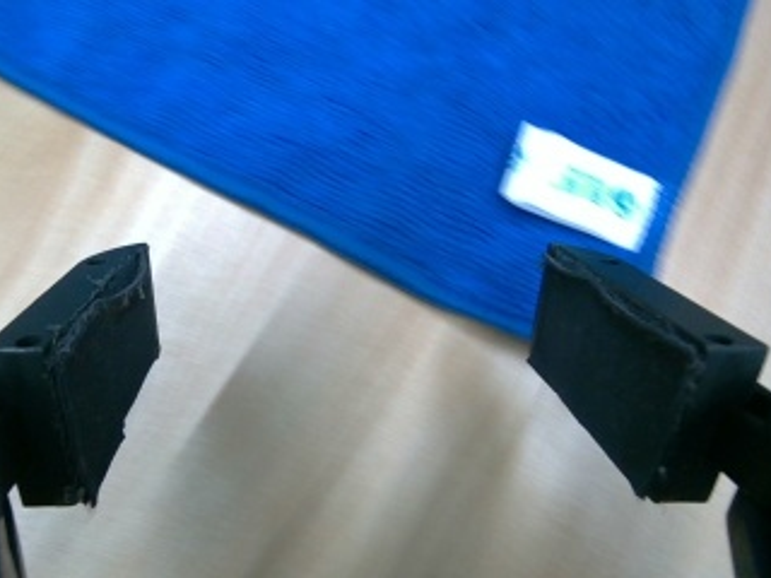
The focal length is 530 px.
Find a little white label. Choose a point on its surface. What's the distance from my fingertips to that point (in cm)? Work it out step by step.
Where the fingertips would meet: at (357, 298), depth ≈ 11.2 cm
Little white label: at (564, 184), depth ≈ 13.3 cm
Ahead = object depth - fingertip depth = 13.3 - 11.2 = 2.1 cm
Right of the fingertips ≈ 5.5 cm
Down from the fingertips ≈ -2.9 cm
Total distance = √(ahead² + right² + down²) = √(2.1² + 5.5² + (-2.9)²) = 6.6 cm
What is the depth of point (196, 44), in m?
0.16
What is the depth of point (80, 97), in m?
0.15
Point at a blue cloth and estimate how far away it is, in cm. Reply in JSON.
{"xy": [338, 109], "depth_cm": 14.6}
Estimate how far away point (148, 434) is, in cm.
11.6
